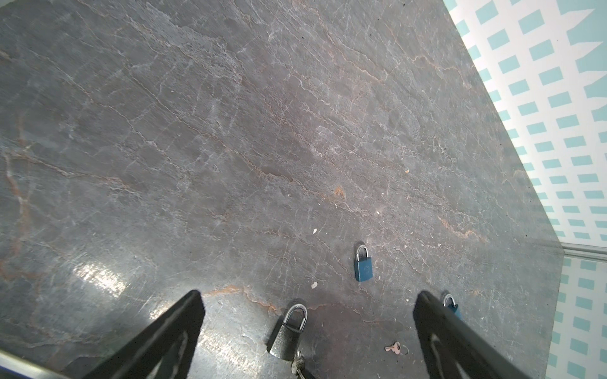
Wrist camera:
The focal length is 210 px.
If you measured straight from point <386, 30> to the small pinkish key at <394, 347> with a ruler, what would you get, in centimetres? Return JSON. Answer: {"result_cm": 45.6}
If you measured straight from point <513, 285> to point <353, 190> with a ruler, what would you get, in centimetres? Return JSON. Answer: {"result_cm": 52.7}
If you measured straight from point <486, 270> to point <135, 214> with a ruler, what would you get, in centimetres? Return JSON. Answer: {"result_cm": 60.6}
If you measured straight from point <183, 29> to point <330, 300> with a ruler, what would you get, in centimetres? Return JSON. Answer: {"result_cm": 31.9}
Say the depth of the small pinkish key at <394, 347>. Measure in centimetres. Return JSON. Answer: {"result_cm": 30.7}
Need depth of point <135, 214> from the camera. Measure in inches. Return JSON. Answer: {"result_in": 7.1}
